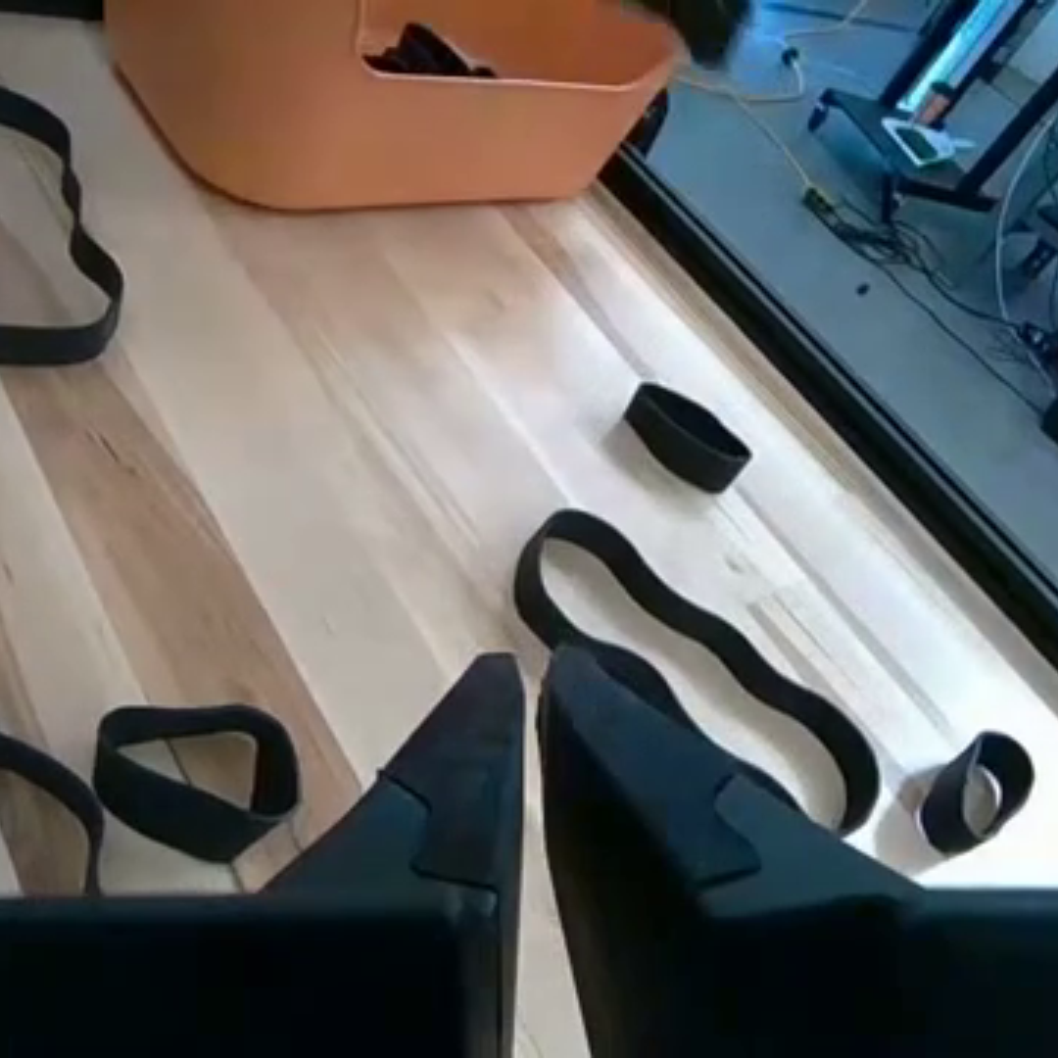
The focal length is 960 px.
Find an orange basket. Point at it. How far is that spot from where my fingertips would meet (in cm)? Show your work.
Where the fingertips would meet: at (542, 690), depth ≈ 10.9 cm
Orange basket: at (304, 130), depth ≈ 38.0 cm
Ahead = object depth - fingertip depth = 38.0 - 10.9 = 27.1 cm
Right of the fingertips ≈ -6.9 cm
Down from the fingertips ≈ -17.7 cm
Distance = sqrt(ahead^2 + right^2 + down^2) = sqrt(27.1^2 + (-6.9)^2 + (-17.7)^2) = 33.1 cm
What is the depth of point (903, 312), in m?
2.667
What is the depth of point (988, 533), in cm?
43.3
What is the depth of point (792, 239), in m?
2.708
